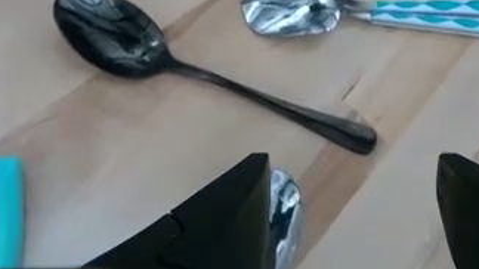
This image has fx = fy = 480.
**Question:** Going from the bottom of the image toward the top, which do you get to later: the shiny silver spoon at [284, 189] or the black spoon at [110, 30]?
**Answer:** The black spoon.

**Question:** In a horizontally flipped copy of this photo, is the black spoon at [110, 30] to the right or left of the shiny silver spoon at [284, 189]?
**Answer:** Right.

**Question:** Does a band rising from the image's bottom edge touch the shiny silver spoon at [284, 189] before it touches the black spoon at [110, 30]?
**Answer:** Yes.

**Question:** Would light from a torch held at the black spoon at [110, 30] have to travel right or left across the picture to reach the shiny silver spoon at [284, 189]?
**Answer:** Right.

